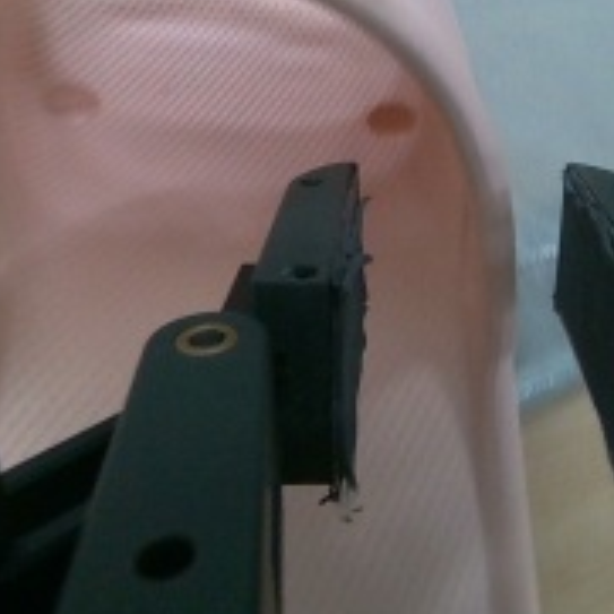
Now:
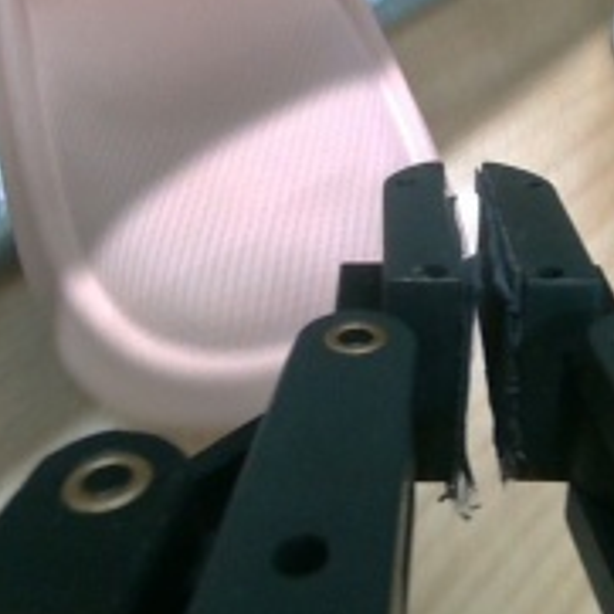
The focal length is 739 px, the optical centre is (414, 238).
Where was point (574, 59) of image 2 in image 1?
out of view
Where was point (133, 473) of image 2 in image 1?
on the gripper
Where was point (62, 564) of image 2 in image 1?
on the gripper
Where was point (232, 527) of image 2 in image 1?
on the gripper
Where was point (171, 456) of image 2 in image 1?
on the gripper
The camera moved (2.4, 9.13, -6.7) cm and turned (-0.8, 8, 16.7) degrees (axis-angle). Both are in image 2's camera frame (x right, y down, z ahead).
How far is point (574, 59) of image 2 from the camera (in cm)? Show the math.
Same point in image 1: out of view, so can't triangulate
Depth by eye ≈ 23.8 cm
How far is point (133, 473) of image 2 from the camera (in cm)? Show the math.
Same point in image 1: it moves with the camera, so can't triangulate
Depth by eye ≈ 6.1 cm
